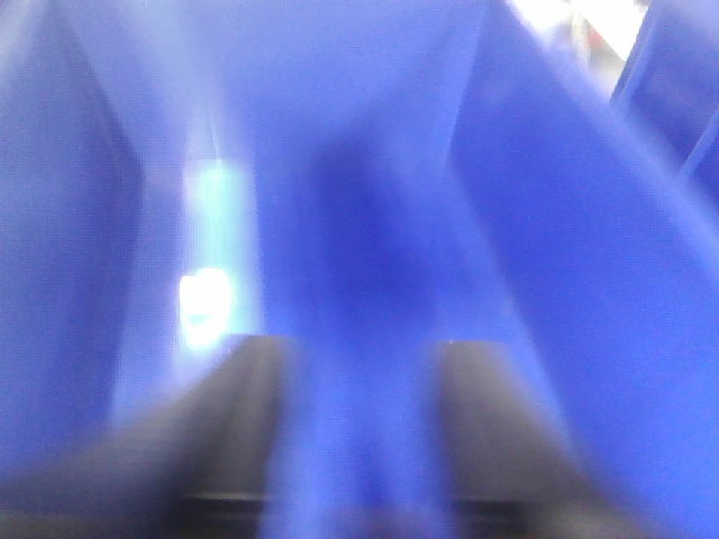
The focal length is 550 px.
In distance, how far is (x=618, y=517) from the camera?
63 millimetres

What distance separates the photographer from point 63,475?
63mm

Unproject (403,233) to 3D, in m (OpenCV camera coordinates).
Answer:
(0.049, -0.010, 0.470)

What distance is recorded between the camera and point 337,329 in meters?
0.403

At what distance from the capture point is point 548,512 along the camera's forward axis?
0.062m

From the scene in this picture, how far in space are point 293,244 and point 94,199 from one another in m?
0.152

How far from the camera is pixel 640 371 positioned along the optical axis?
29.3 cm

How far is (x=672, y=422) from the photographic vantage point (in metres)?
0.274

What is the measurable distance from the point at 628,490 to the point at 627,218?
0.494ft

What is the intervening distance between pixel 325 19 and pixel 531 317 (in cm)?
26.9

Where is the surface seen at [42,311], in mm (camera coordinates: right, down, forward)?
(-169, 37, 310)

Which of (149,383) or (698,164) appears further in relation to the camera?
(698,164)

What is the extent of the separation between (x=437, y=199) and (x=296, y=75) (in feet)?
0.537

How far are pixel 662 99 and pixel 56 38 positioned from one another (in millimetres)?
453

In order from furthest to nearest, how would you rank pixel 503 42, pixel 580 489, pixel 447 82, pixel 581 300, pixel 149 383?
1. pixel 447 82
2. pixel 503 42
3. pixel 149 383
4. pixel 581 300
5. pixel 580 489

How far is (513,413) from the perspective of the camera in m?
0.085

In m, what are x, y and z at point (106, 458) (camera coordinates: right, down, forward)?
(-0.029, 0.026, 0.067)

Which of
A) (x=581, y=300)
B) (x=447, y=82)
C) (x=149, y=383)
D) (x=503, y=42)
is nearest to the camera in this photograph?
(x=581, y=300)

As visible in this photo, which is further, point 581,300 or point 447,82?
point 447,82

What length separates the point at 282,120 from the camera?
1.566 ft

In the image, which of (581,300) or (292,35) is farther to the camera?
(292,35)

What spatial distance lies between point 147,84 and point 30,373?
240 millimetres

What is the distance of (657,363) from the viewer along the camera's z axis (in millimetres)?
282
